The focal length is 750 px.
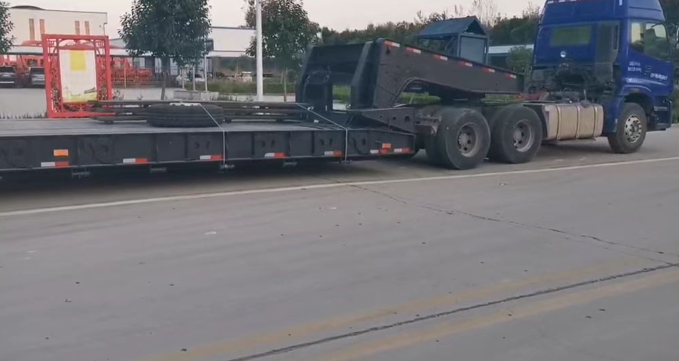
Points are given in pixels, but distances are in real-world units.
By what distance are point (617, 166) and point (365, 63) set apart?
18.6 feet

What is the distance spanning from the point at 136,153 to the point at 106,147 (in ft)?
1.46

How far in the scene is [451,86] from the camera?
562 inches

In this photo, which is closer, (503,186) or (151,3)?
(503,186)

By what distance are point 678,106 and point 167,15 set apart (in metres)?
20.5

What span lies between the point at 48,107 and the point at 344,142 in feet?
38.6

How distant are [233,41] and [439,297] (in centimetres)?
6444

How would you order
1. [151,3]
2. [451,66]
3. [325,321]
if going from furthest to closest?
[151,3]
[451,66]
[325,321]

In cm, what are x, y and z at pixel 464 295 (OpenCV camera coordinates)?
(107, 98, 638)

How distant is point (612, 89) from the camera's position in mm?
16561

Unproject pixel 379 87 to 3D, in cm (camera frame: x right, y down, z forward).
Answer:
(71, -165, 1324)

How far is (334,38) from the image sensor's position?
144ft

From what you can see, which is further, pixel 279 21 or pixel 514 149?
pixel 279 21

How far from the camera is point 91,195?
35.4 ft

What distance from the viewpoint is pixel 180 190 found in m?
11.2

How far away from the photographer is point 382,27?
53651mm

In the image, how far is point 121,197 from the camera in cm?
1065

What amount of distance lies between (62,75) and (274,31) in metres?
9.34

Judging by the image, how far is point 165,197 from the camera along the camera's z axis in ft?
35.0

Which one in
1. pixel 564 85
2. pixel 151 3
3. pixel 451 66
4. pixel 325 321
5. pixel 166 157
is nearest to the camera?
pixel 325 321

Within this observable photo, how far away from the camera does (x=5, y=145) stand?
32.1 feet

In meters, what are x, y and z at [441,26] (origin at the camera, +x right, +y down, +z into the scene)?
(2.68, -4.04, 19.63)

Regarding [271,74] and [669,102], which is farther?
[271,74]
